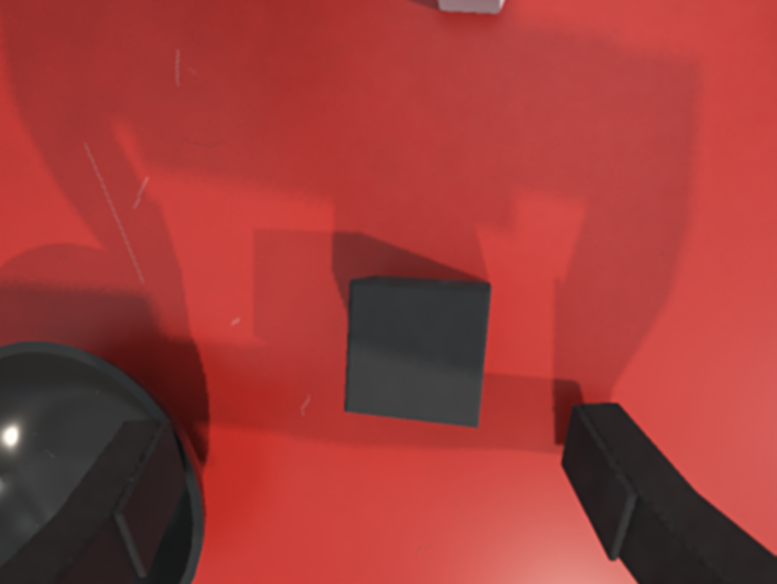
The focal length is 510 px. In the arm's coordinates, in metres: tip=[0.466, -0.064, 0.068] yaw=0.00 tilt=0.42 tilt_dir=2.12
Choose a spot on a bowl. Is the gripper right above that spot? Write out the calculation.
Bowl: at (42, 450)
Spot straight below the gripper: (384, 420)
Offset right in the image ≈ -0.113 m
Offset up in the image ≈ -0.012 m
Image right, in the arm's axes = (cos(yaw), sin(yaw)) = (cos(0.00), sin(0.00)) = (1.000, 0.000)
Image up, in the arm's axes = (-sin(yaw), cos(yaw)) = (0.000, 1.000)
Move = offset right · image right + offset up · image up = -0.113 · (1.000, 0.000) + (-0.012) · (0.000, 1.000) = (-0.113, -0.012) m
New position = tip + move = (0.466, -0.064) + (-0.113, -0.012) = (0.353, -0.076) m
Distance to move = √((-0.113)² + (-0.012)²) = 0.114 m
Lined up (within 0.02 m)? 0.114 ≥ 0.02, so no
